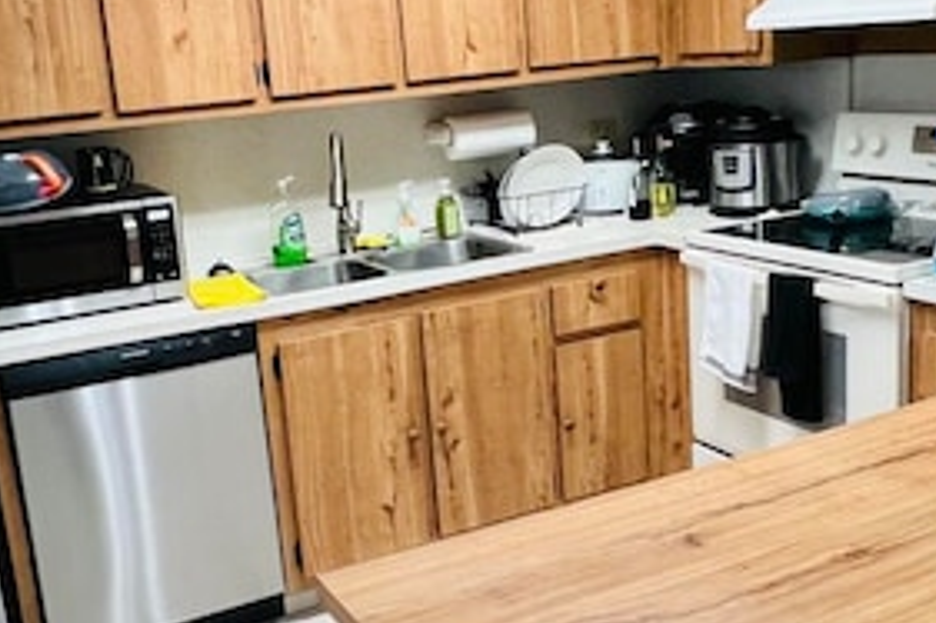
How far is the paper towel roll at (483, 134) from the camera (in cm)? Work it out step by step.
Edges: (429, 139), (537, 132)
Real span ≈ 35.6 cm
Span in pixels = sqrt((537 - 429)^2 + (139 - 132)^2) = 108 px
Focal length ≈ 1100 px
Distance = focal length * real span / span in pixels = 1100 * 35.6 / 108 = 362.6 cm
